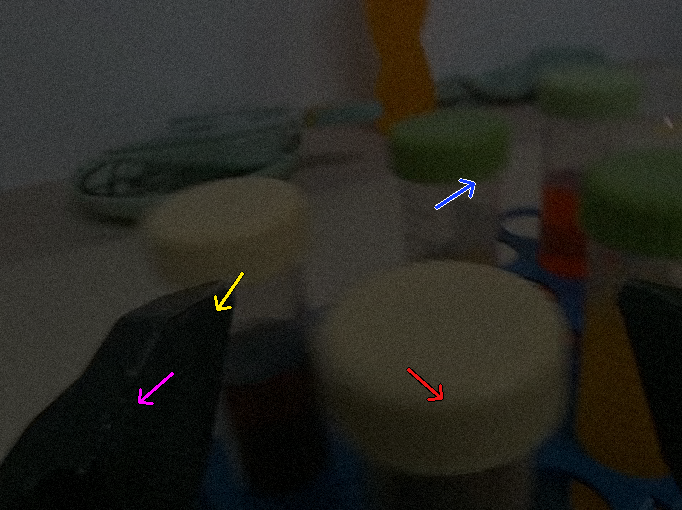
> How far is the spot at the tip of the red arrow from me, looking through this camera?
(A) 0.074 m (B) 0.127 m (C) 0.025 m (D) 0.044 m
A
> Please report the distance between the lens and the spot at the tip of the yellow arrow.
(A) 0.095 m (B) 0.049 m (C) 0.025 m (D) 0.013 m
A
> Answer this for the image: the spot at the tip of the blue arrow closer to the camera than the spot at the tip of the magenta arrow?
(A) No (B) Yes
A
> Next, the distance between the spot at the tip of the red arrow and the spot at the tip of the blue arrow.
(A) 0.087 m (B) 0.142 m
A
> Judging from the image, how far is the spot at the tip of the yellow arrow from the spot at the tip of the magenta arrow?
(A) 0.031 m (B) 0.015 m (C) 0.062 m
A
